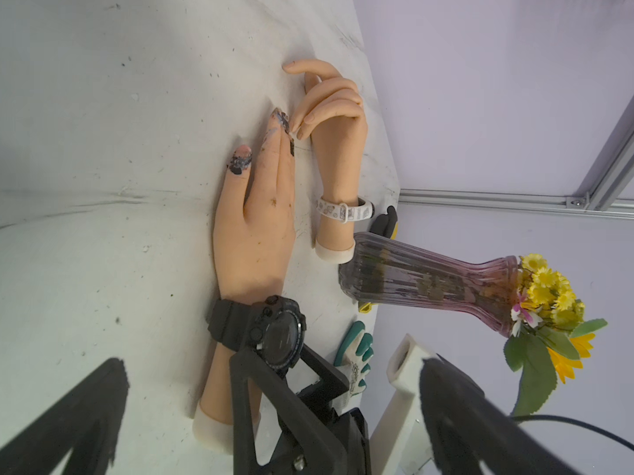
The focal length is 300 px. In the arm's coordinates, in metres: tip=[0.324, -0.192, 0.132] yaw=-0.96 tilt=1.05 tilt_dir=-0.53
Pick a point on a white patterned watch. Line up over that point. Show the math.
White patterned watch: pixel (342, 212)
Where the gripper would land: (91, 297)
Offset right in the picture ≈ 0.231 m
Offset up in the picture ≈ 0.023 m
Picture right, in the arm's axes = (cos(yaw), sin(yaw)) = (cos(-0.96), sin(-0.96)) = (0.574, -0.819)
Picture up, in the arm's axes = (-sin(yaw), cos(yaw)) = (0.819, 0.574)
Move = offset right × picture right + offset up × picture up = 0.231 × (0.574, -0.819) + 0.023 × (0.819, 0.574) = (0.151, -0.176) m
New position = tip + move = (0.324, -0.192) + (0.151, -0.176) = (0.475, -0.368) m
Length of the move = √(0.151² + (-0.176)²) = 0.232 m
Lined up before moving (within 0.02 m)? 0.232 ≥ 0.02, so no
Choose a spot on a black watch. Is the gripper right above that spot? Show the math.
Black watch: pixel (266, 326)
Where the gripper would land: (91, 297)
Offset right in the picture ≈ 0.087 m
Offset up in the picture ≈ -0.038 m
Picture right, in the arm's axes = (cos(yaw), sin(yaw)) = (cos(-0.96), sin(-0.96)) = (0.574, -0.819)
Picture up, in the arm's axes = (-sin(yaw), cos(yaw)) = (0.819, 0.574)
Move = offset right × picture right + offset up × picture up = 0.087 × (0.574, -0.819) + (-0.038) × (0.819, 0.574) = (0.019, -0.093) m
New position = tip + move = (0.324, -0.192) + (0.019, -0.093) = (0.343, -0.285) m
Length of the move = √(0.019² + (-0.093)²) = 0.095 m
Lined up (within 0.02 m)? 0.095 ≥ 0.02, so no
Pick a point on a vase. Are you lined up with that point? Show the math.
Vase: pixel (392, 273)
Where the gripper would land: (91, 297)
Offset right in the picture ≈ 0.380 m
Offset up in the picture ≈ -0.076 m (measured in the arm's xy plane; from this camera angle, the point appears above the landing spot)
Picture right, in the arm's axes = (cos(yaw), sin(yaw)) = (cos(-0.96), sin(-0.96)) = (0.574, -0.819)
Picture up, in the arm's axes = (-sin(yaw), cos(yaw)) = (0.819, 0.574)
Move = offset right × picture right + offset up × picture up = 0.380 × (0.574, -0.819) + (-0.076) × (0.819, 0.574) = (0.156, -0.355) m
New position = tip + move = (0.324, -0.192) + (0.156, -0.355) = (0.480, -0.547) m
Length of the move = √(0.156² + (-0.355)²) = 0.388 m
Lined up (within 0.02 m)? 0.388 ≥ 0.02, so no
